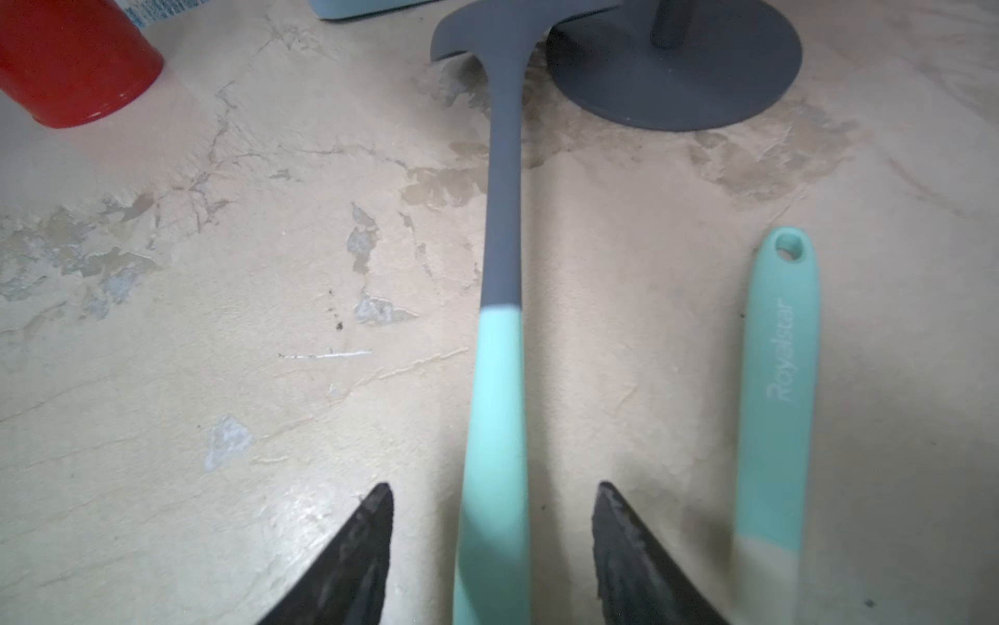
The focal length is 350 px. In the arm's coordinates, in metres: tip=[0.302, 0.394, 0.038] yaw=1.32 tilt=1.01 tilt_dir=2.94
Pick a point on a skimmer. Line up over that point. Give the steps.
Skimmer: at (500, 215)
Going straight down, the gripper lands at: (496, 510)
Gap right in the image ~ 0.003 m
Gap up in the image ~ 0.089 m
Image right, in the arm's axes = (cos(yaw), sin(yaw)) = (cos(1.32), sin(1.32)) = (0.248, 0.969)
Image up, in the arm's axes = (-sin(yaw), cos(yaw)) = (-0.969, 0.248)
Move = gap right * image right + gap up * image up = 0.003 * (0.248, 0.969) + 0.089 * (-0.969, 0.248) = (-0.085, 0.025) m
New position = tip + move = (0.302, 0.394) + (-0.085, 0.025) = (0.217, 0.419) m
Length of the move = sqrt((-0.085)**2 + 0.025**2) = 0.089 m
Lined up before the move (within 0.02 m)? 0.089 >= 0.02, so no
